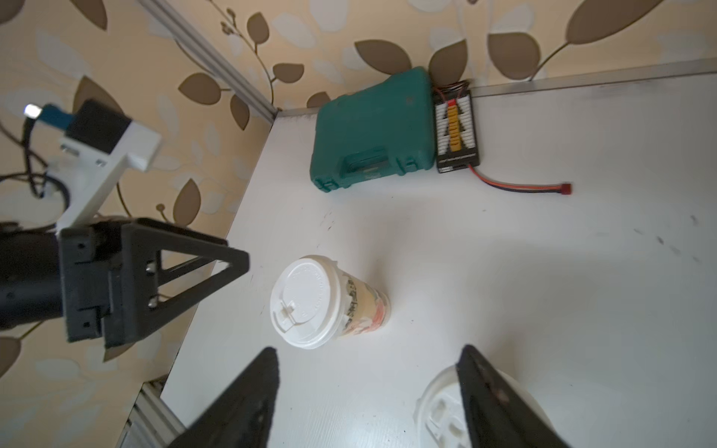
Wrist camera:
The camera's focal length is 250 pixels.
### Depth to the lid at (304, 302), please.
About 0.270 m

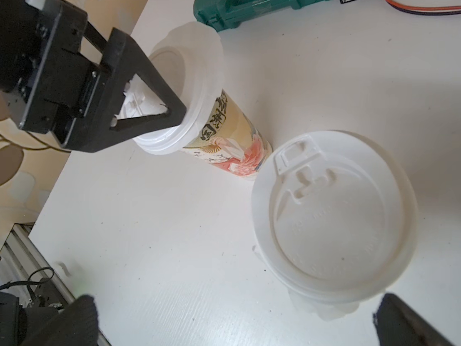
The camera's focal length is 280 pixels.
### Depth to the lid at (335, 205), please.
About 0.149 m

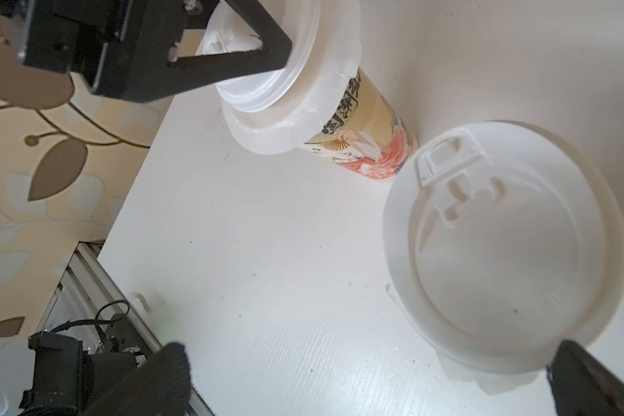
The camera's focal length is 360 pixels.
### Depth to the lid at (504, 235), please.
About 0.133 m

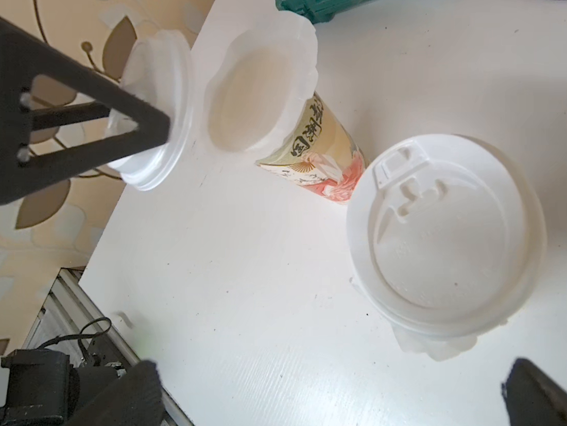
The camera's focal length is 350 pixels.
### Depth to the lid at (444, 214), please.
About 0.155 m

